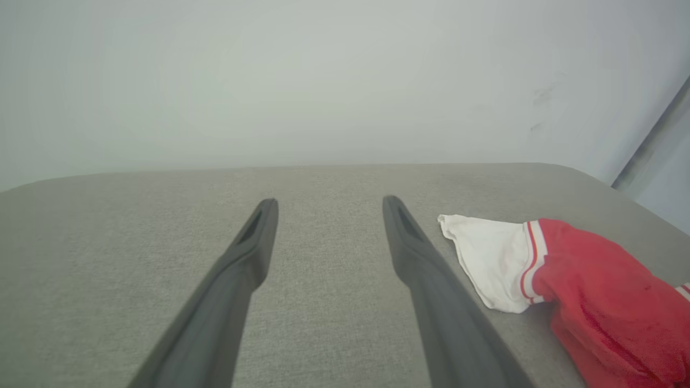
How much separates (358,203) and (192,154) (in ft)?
1.434

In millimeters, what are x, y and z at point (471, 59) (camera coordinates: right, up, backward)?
(298, 291, -598)

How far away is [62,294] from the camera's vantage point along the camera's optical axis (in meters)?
0.222

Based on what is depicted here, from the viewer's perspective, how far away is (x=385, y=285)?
257 mm

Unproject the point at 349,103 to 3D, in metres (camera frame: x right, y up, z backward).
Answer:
(0.014, 0.187, -0.596)

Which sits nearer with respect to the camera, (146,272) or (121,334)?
(121,334)

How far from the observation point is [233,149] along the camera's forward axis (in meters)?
0.602

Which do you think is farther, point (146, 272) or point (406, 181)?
point (406, 181)

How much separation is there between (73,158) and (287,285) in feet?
2.058

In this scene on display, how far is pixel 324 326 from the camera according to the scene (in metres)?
0.220

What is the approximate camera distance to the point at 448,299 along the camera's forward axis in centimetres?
6.3

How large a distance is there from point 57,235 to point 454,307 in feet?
1.356

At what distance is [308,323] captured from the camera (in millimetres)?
221

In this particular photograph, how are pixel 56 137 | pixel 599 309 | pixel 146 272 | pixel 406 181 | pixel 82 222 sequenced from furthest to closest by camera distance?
pixel 56 137, pixel 406 181, pixel 82 222, pixel 146 272, pixel 599 309

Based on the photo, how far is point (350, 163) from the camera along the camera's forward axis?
26.85 inches

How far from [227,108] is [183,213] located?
30.5 centimetres

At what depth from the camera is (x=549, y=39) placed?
605mm

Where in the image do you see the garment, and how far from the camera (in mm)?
(587, 291), 194 mm
